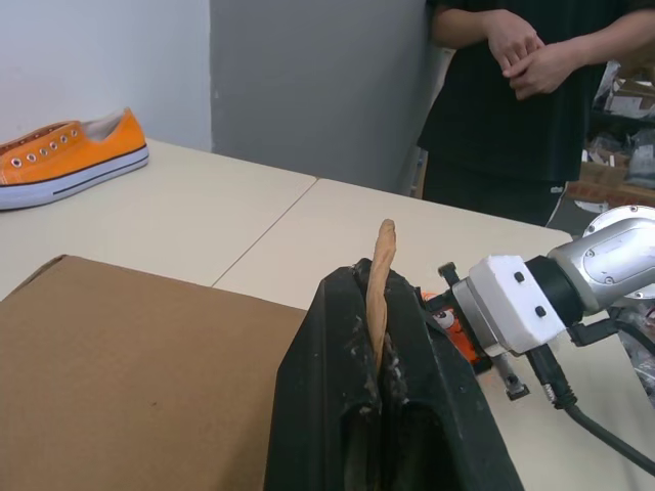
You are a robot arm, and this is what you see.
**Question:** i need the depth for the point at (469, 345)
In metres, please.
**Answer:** 0.246 m.

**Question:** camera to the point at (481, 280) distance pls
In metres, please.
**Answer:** 0.207 m.

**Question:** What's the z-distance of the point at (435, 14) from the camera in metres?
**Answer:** 0.857 m.

